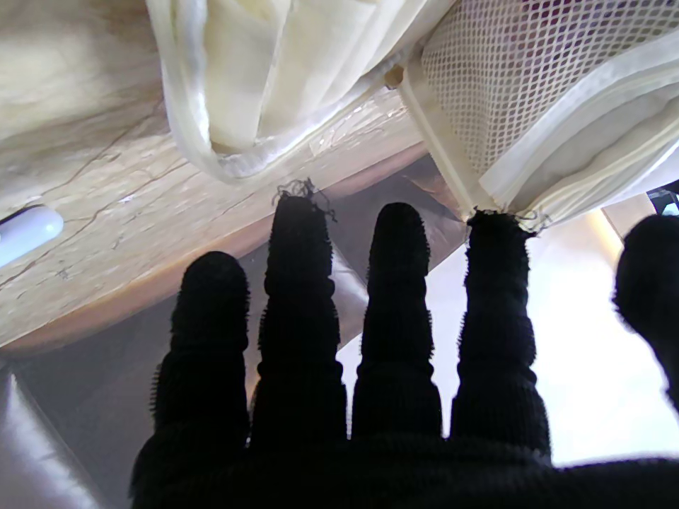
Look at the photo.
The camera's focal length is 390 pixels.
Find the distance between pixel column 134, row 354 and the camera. 46cm from the camera.
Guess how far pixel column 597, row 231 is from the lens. 99cm, roughly.
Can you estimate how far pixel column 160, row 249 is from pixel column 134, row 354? Approximately 14cm.
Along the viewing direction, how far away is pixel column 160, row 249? 39cm.
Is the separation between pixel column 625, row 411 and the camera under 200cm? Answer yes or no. Yes.
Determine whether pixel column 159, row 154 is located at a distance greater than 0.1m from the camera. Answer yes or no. Yes.
